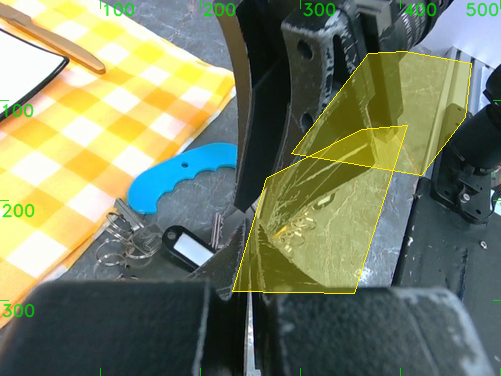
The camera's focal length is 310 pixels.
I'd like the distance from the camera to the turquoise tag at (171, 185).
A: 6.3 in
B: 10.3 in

B

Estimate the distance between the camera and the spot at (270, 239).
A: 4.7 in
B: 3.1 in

A

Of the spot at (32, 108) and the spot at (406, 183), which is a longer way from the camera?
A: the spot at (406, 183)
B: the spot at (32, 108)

A

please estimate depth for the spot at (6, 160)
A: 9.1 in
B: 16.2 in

A

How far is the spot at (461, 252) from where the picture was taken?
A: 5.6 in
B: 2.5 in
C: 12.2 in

C

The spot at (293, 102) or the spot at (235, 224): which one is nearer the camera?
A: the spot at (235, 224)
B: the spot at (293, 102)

B

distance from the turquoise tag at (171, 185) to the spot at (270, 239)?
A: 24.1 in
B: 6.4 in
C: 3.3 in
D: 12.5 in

B

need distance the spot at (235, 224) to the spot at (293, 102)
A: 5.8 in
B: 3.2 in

A

